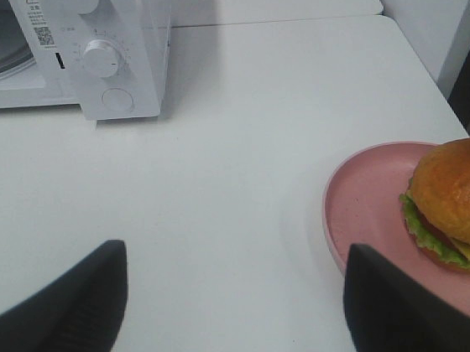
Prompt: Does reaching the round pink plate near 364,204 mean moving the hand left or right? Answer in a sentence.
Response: The round pink plate near 364,204 lies to the gripper's right.

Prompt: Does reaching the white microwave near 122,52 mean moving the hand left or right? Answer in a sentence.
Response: The white microwave near 122,52 lies to the gripper's left.

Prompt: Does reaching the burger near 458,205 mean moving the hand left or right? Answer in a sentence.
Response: The burger near 458,205 lies to the gripper's right.

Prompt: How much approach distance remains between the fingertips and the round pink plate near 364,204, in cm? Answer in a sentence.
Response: The along-axis distance from the fingertips to the round pink plate near 364,204 works out to 27.8 cm.

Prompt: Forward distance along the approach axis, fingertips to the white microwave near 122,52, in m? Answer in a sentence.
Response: Measured along the approach axis, the fingertips are short of the white microwave near 122,52 by 0.362 m.

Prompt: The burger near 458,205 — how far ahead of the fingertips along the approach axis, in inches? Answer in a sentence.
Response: Measured along the approach axis, the fingertips are short of the burger near 458,205 by 7.8 in.

